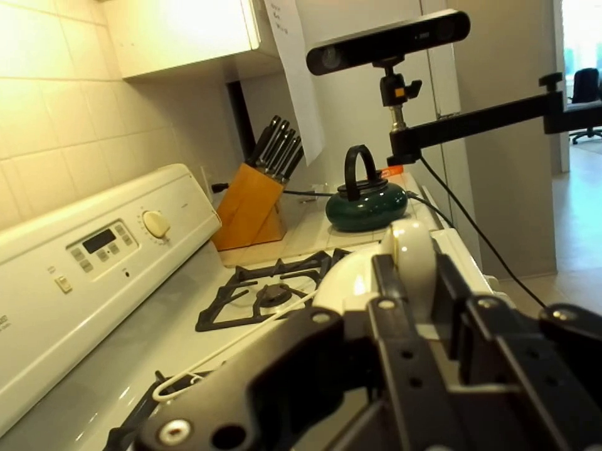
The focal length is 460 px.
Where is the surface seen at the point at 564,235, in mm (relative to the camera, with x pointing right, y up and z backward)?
(1919, -71, -3239)

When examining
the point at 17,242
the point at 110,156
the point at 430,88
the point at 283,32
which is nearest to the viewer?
the point at 17,242

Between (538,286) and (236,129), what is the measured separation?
197.3 cm

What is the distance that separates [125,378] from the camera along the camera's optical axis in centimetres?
75.9

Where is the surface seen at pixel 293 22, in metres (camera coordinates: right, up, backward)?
(-0.020, 0.616, -1.403)

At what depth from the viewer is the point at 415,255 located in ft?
0.510

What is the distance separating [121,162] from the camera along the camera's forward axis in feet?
3.489

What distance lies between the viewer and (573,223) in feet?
11.255

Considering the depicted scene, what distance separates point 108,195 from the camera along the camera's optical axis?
827 millimetres

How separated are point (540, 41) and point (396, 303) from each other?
2.161 metres

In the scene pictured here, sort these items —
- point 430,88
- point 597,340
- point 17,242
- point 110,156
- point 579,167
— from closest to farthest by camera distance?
1. point 597,340
2. point 17,242
3. point 110,156
4. point 430,88
5. point 579,167

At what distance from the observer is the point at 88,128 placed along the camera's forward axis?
97.2 cm

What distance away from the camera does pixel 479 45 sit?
191.1 centimetres

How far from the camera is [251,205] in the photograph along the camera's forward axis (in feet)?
4.432

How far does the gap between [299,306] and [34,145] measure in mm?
537

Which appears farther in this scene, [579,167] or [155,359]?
[579,167]

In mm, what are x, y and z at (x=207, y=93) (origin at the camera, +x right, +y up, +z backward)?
(-323, 461, -1628)

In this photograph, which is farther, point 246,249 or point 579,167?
point 579,167

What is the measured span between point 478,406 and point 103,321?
650mm

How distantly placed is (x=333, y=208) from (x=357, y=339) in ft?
3.999

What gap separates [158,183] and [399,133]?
0.645 metres

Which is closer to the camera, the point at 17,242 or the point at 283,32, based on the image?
the point at 17,242

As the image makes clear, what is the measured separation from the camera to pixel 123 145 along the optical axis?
1082 millimetres
